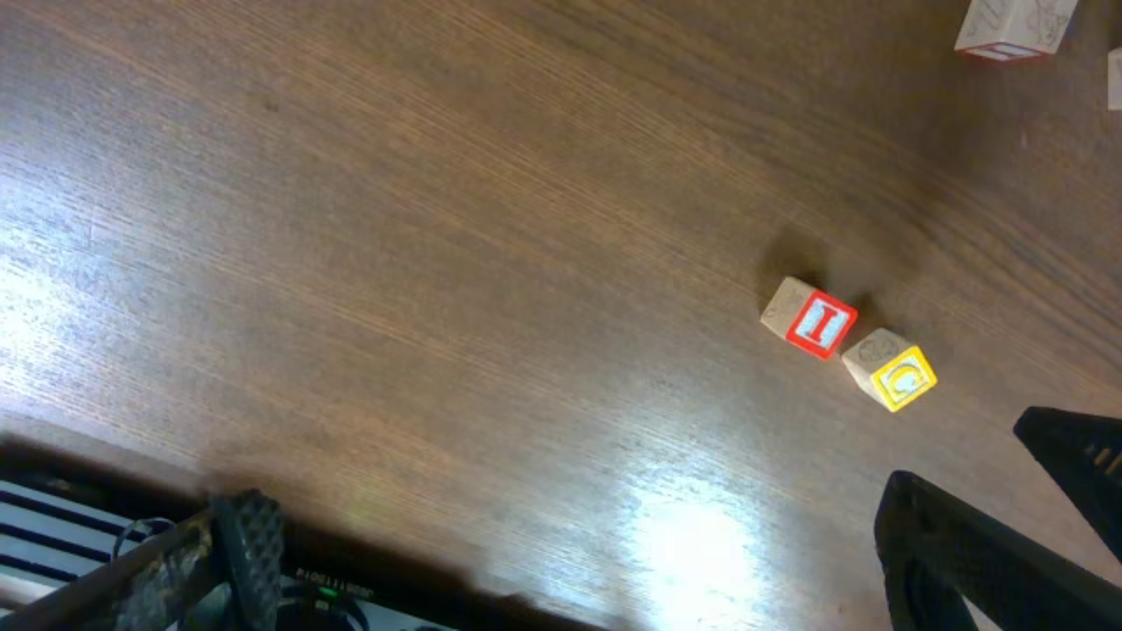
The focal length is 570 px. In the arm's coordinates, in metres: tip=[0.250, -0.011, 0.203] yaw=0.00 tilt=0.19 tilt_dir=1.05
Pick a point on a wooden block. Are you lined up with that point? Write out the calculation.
Wooden block: at (1014, 28)
Going straight down, the gripper lands at: (521, 263)
Offset right in the picture ≈ 0.224 m
Offset up in the picture ≈ 0.114 m
Picture right, in the arm's axes = (cos(yaw), sin(yaw)) = (cos(0.00), sin(0.00)) = (1.000, 0.000)
Picture up, in the arm's axes = (-sin(yaw), cos(yaw)) = (0.000, 1.000)
Move = offset right × picture right + offset up × picture up = 0.224 × (1.000, 0.000) + 0.114 × (0.000, 1.000) = (0.224, 0.114) m
Goal = tip + move = (0.250, -0.011) + (0.224, 0.114) = (0.474, 0.103) m
Distance to move = √(0.224² + 0.114²) = 0.251 m
Lined up (within 0.02 m)? 0.251 ≥ 0.02, so no
